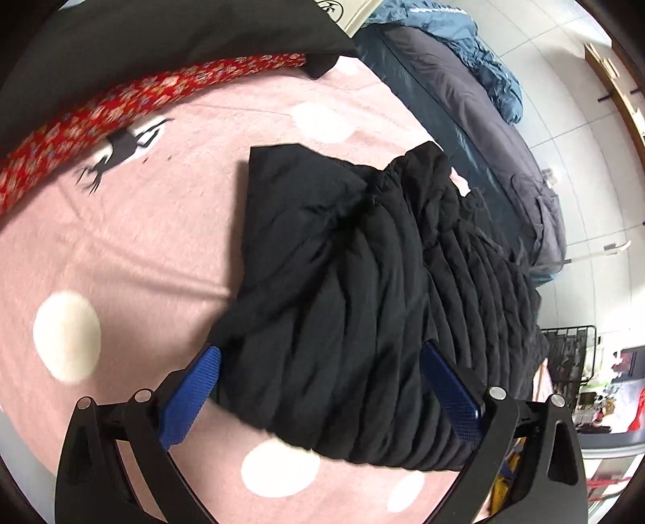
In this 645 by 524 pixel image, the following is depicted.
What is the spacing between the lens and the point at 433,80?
670 millimetres

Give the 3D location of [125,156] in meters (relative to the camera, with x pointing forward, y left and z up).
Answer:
(0.161, 0.184, 0.109)

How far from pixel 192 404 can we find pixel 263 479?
6.84 inches

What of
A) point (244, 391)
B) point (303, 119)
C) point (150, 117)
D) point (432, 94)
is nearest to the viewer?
point (244, 391)

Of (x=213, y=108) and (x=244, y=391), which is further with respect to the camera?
(x=213, y=108)

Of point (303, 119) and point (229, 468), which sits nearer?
point (229, 468)

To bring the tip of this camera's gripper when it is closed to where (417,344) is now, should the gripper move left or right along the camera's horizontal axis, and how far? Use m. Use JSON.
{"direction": "right", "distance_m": 0.072}

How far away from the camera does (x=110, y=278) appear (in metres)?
0.15

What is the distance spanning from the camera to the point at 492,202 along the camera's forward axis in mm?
716

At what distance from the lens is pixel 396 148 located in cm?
32.0

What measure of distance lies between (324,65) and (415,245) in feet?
0.88

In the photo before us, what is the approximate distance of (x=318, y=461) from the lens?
19.9 centimetres

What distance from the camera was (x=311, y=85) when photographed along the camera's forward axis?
0.901 ft

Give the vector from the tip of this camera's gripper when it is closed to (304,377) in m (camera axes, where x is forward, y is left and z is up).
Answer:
(0.006, 0.009, -0.027)

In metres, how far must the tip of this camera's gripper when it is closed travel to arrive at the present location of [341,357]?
0.03

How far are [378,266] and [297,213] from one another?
6.9 centimetres

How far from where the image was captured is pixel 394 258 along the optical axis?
16.9cm

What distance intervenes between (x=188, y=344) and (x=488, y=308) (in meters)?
0.27

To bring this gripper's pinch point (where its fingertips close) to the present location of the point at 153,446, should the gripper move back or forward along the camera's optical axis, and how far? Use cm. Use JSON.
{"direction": "back", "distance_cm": 8.8}

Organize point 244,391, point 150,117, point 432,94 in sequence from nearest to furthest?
point 244,391
point 150,117
point 432,94

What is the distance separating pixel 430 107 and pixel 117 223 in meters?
1.04

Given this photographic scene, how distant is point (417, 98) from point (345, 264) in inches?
38.94

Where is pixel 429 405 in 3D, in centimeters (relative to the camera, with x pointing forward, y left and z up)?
(15.1, -8.1, -9.9)

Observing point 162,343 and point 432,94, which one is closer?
point 162,343

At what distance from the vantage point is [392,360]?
151 mm

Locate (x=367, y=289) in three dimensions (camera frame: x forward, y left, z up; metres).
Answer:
(0.155, -0.029, -0.011)

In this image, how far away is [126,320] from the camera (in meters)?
0.15
